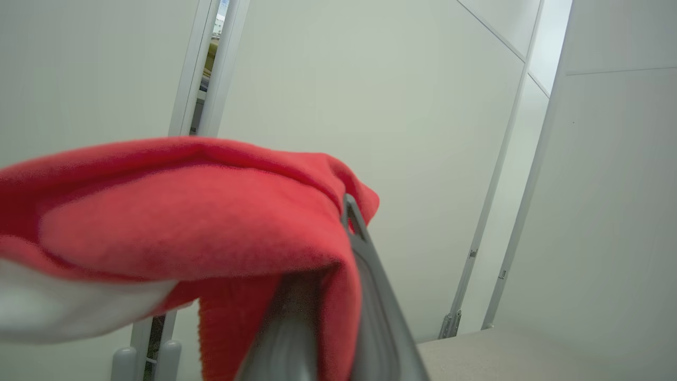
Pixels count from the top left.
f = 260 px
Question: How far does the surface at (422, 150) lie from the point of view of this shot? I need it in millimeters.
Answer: 794mm.

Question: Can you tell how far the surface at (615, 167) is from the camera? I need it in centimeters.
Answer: 69.6cm.

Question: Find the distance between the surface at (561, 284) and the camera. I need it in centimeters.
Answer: 76.8cm.

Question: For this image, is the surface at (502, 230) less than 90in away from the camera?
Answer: Yep.

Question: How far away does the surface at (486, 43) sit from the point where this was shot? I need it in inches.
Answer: 33.3in.

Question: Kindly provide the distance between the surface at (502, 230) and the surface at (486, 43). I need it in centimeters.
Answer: 66.4cm.

